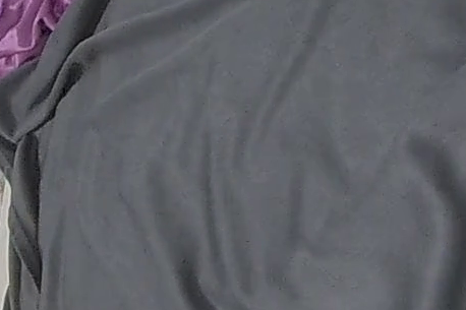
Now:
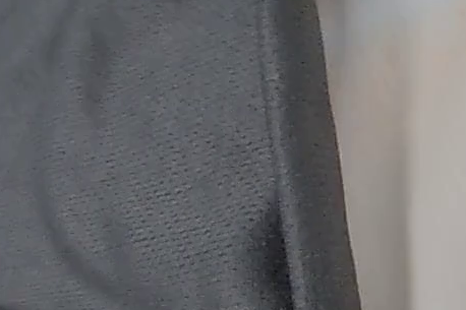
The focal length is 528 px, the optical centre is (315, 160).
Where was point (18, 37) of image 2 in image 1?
[249, 207]
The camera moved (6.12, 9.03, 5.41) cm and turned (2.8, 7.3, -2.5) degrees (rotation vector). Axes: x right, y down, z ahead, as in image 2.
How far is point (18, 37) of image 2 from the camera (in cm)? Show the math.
Same point in image 1: (249, 207)
Lens distortion: too large to triangulate
Depth by eye: about 21.3 cm
